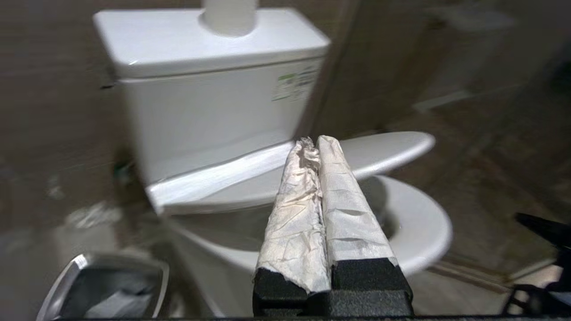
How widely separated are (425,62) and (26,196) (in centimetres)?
145.6

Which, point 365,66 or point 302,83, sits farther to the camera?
point 365,66

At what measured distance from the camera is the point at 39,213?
0.865 metres

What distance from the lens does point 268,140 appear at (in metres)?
0.773

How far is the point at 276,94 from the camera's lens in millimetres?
674

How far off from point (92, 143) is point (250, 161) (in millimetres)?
452

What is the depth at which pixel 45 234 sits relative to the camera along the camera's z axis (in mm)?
925

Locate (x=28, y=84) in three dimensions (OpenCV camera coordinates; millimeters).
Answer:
(-559, -170, 618)

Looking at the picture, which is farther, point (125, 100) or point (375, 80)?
point (375, 80)

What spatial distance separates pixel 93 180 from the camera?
2.934ft

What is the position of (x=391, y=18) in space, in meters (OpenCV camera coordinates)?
(0.361, -0.504, 1.005)

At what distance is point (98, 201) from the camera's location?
963 millimetres

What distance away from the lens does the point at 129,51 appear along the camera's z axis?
1.551ft

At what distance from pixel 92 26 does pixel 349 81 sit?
0.862 metres

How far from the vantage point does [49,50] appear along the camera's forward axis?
597mm

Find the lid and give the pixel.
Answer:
(392, 149)

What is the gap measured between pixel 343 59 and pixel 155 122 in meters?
0.759

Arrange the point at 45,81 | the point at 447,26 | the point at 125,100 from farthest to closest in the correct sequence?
the point at 447,26 → the point at 45,81 → the point at 125,100
